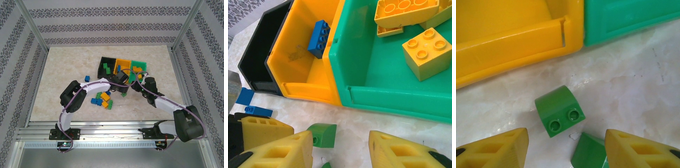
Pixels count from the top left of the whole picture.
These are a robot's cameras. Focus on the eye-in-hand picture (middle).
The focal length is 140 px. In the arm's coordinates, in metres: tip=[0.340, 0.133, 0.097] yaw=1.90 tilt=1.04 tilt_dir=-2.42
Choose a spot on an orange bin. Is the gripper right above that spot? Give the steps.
Orange bin: at (308, 89)
Spot straight below the gripper: (380, 144)
Offset right in the picture ~ -0.077 m
Offset up in the picture ~ 0.072 m
Picture right, in the arm's axes = (cos(yaw), sin(yaw)) = (cos(1.90), sin(1.90)) = (-0.323, 0.946)
Picture up, in the arm's axes = (-sin(yaw), cos(yaw)) = (-0.946, -0.323)
Move = offset right * picture right + offset up * picture up = -0.077 * (-0.323, 0.946) + 0.072 * (-0.946, -0.323) = (-0.043, -0.096) m
New position = tip + move = (0.340, 0.133) + (-0.043, -0.096) = (0.297, 0.037) m
Length of the move = sqrt((-0.043)**2 + (-0.096)**2) = 0.105 m
Lined up (within 0.02 m)? 0.105 >= 0.02, so no
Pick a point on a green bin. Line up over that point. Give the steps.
Green bin: at (385, 94)
Spot straight below the gripper: (380, 144)
Offset right in the picture ~ 0.025 m
Offset up in the picture ~ 0.041 m
Picture right, in the arm's axes = (cos(yaw), sin(yaw)) = (cos(1.90), sin(1.90)) = (-0.323, 0.946)
Picture up, in the arm's axes = (-sin(yaw), cos(yaw)) = (-0.946, -0.323)
Move = offset right * picture right + offset up * picture up = 0.025 * (-0.323, 0.946) + 0.041 * (-0.946, -0.323) = (-0.047, 0.010) m
New position = tip + move = (0.340, 0.133) + (-0.047, 0.010) = (0.293, 0.143) m
Length of the move = sqrt((-0.047)**2 + 0.010**2) = 0.048 m
Lined up before moving (within 0.02 m)? 0.048 >= 0.02, so no
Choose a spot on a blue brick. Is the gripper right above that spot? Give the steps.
Blue brick: at (319, 38)
Spot straight below the gripper: (380, 144)
Offset right in the picture ~ -0.072 m
Offset up in the picture ~ 0.174 m
Picture right, in the arm's axes = (cos(yaw), sin(yaw)) = (cos(1.90), sin(1.90)) = (-0.323, 0.946)
Picture up, in the arm's axes = (-sin(yaw), cos(yaw)) = (-0.946, -0.323)
Move = offset right * picture right + offset up * picture up = -0.072 * (-0.323, 0.946) + 0.174 * (-0.946, -0.323) = (-0.141, -0.124) m
New position = tip + move = (0.340, 0.133) + (-0.141, -0.124) = (0.199, 0.009) m
Length of the move = sqrt((-0.141)**2 + (-0.124)**2) = 0.188 m
Lined up (within 0.02 m)? 0.188 >= 0.02, so no
